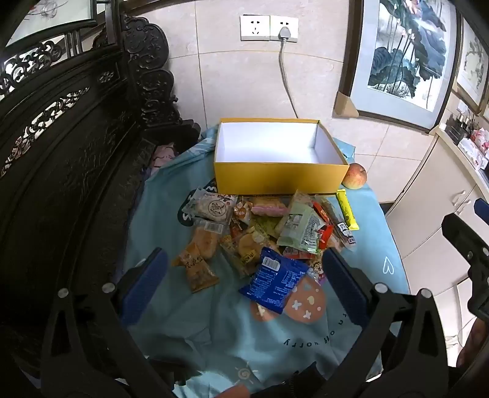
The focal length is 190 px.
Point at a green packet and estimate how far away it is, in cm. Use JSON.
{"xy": [301, 228], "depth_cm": 34.9}
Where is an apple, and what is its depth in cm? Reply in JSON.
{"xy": [354, 177], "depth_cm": 46.2}
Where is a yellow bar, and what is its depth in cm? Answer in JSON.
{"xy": [347, 210], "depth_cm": 43.7}
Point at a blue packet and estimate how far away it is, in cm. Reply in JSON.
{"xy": [272, 280], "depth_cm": 29.1}
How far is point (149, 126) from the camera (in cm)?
53.4
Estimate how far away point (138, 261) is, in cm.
35.1
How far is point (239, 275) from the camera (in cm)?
34.9
